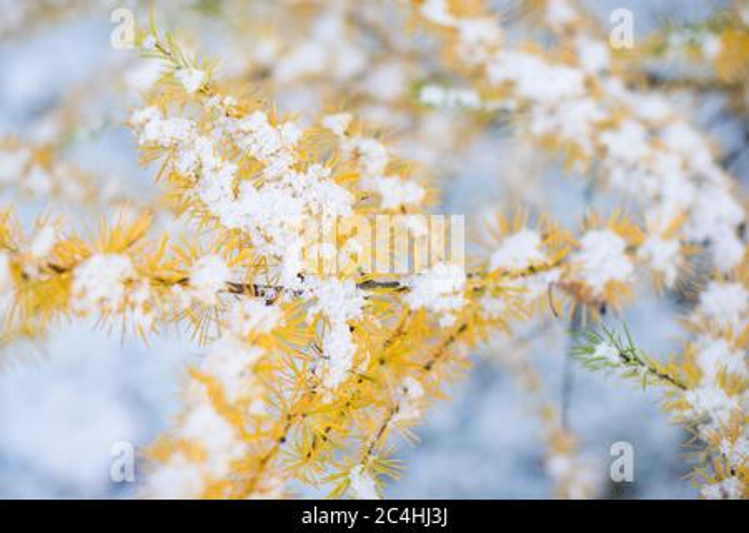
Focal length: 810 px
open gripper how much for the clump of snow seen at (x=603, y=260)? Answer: 2.4 centimeters
